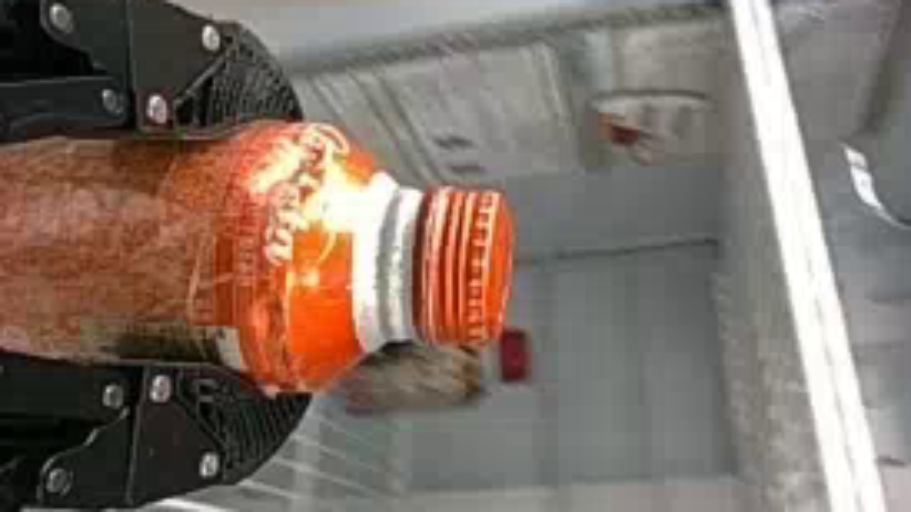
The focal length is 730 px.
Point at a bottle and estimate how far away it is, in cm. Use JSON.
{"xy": [237, 254], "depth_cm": 13.8}
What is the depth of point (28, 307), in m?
0.153
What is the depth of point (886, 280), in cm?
58.0
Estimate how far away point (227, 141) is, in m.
0.150
